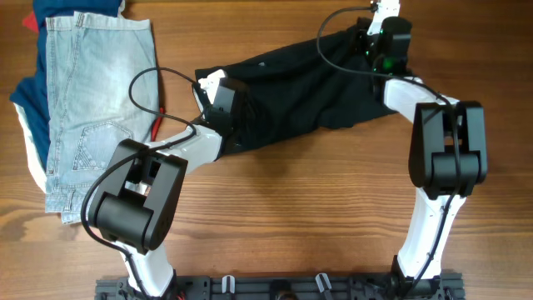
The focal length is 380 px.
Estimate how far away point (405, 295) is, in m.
0.690
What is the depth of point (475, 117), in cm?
54.6
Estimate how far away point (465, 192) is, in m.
0.562
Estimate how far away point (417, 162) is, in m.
0.568
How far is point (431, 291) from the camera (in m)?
0.686
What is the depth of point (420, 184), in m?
0.559
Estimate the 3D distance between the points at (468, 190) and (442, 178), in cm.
5.0
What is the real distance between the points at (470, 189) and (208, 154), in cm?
41.3
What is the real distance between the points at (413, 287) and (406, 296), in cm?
2.7
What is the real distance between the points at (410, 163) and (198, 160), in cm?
33.7
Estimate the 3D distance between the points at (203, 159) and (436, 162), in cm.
36.3
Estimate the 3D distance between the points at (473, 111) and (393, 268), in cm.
34.1
